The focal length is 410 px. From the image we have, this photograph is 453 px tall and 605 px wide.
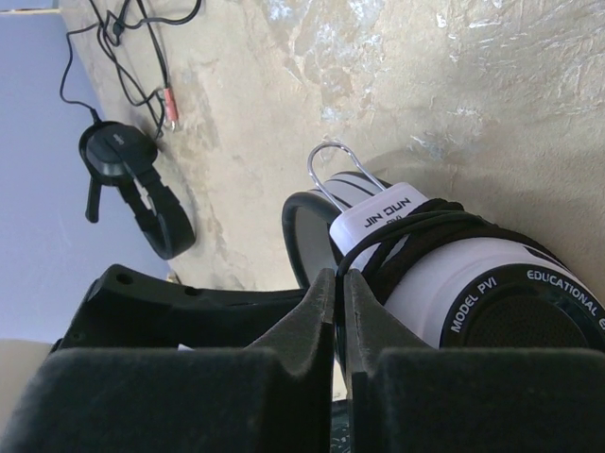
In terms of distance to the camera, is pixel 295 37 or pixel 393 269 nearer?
pixel 393 269

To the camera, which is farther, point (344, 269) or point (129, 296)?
point (129, 296)

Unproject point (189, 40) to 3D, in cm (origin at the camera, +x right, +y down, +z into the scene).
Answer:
(-9.5, -15.8, 36.0)

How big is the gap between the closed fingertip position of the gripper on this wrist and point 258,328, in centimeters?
8.3

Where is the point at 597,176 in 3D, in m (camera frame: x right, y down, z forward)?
(0.109, -0.019, 0.140)

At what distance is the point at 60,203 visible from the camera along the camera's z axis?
0.716 metres

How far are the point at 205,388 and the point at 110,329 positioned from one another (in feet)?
0.627

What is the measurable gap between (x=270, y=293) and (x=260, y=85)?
15.8cm

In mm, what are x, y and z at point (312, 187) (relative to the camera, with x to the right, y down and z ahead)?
(8, -28, 293)

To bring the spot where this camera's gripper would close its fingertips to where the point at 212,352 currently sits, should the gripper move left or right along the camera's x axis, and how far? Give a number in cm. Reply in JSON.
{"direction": "left", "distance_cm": 2.2}

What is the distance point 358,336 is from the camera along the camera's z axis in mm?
83

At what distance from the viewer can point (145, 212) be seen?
0.625 m

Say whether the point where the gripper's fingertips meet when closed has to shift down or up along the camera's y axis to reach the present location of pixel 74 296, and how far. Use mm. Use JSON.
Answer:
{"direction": "down", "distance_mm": 100}

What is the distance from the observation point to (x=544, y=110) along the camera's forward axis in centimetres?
14.7

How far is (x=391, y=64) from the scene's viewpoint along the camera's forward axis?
7.80 inches

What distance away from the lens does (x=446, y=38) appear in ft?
0.557

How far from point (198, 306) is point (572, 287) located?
16.3 centimetres

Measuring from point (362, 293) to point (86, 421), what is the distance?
8.6cm

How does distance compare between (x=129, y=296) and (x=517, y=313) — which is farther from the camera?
(x=129, y=296)

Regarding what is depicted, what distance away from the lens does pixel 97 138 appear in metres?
0.523

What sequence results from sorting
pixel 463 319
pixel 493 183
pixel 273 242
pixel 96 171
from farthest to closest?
pixel 96 171 → pixel 273 242 → pixel 493 183 → pixel 463 319

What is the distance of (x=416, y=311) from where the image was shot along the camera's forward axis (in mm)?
135

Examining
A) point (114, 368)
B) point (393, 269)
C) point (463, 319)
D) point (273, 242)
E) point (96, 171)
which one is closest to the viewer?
point (114, 368)

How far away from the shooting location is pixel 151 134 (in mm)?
535

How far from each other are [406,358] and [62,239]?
792mm

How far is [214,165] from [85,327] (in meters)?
0.247

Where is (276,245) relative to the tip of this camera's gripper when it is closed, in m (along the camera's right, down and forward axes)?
(-0.037, 0.000, 0.227)
